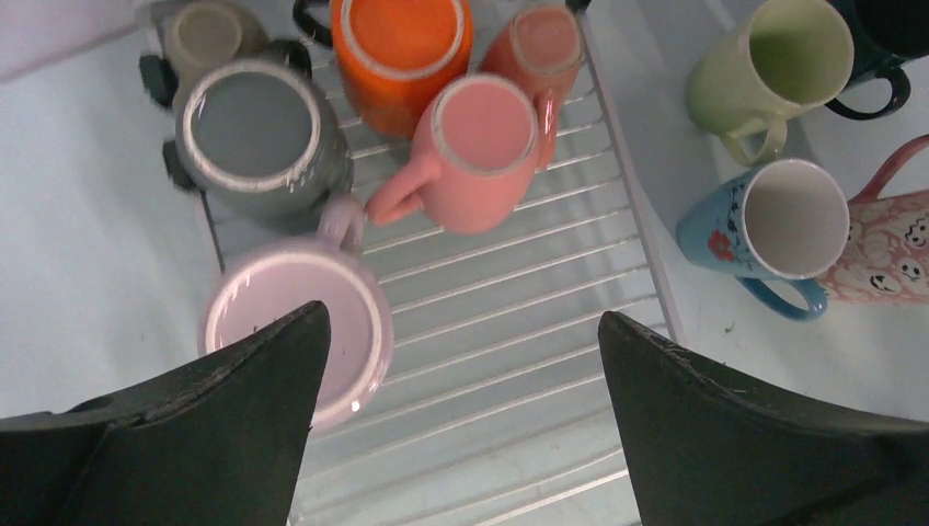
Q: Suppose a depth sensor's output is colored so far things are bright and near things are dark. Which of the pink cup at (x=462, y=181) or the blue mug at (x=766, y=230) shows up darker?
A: The pink cup
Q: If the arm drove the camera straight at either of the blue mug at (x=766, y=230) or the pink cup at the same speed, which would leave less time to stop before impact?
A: The pink cup
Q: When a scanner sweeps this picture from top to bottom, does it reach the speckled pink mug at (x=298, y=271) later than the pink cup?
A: Yes
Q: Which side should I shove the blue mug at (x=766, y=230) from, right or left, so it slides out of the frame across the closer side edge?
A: Left
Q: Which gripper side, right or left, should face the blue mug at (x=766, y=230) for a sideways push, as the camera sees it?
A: Right
